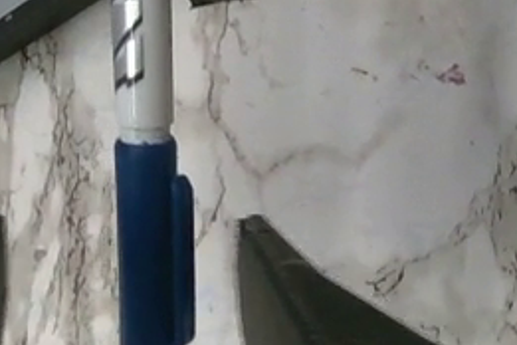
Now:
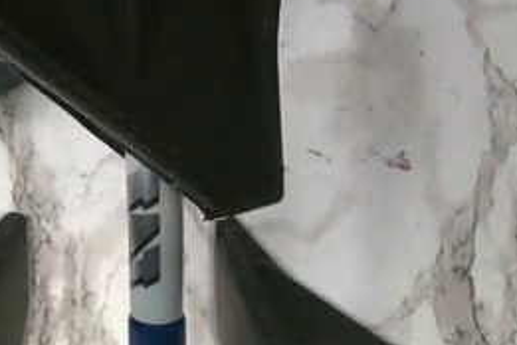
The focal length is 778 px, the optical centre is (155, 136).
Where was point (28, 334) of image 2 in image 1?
[63, 278]
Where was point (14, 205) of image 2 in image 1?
[55, 146]
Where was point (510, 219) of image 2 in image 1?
out of view
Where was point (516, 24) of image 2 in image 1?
out of view
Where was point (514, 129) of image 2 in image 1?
out of view
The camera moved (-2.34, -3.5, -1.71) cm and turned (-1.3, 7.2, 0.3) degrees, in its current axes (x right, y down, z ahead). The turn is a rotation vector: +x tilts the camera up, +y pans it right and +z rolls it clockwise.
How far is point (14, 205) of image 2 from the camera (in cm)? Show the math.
Match in image 1: (55, 146)
Lens distortion: small
Corrected for the turn = (55, 146) rotated by (1.3, -7.2, -0.3) degrees = (-47, 129)
Disparity in y = 129 - 205 = -76 px
Pixels from centre = 129 - 136 = -7 px
Depth = (focal length * move down - pixels from centre * move ahead) / disparity = (778 * (-3.5) - (-7) * (-1.71)) / (-76) = (-2723 - 11.97) / (-76) = -2734.97 / (-76) = 36.0 cm
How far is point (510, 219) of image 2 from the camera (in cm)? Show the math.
Match in image 1: out of view, so can't triangulate
Depth by eye ≈ 25.6 cm
